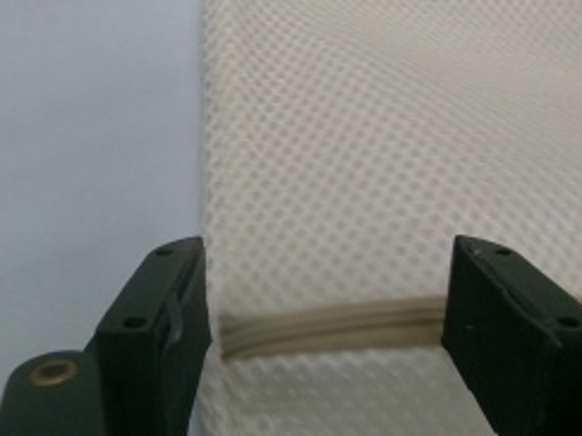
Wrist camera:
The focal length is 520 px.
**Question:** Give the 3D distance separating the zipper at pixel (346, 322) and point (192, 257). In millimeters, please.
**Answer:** approximately 44 millimeters

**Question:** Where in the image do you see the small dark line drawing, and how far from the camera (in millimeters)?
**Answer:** not in this picture

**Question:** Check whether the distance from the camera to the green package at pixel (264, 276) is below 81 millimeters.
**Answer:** not visible

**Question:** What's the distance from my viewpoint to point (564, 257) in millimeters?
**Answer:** approximately 152 millimeters

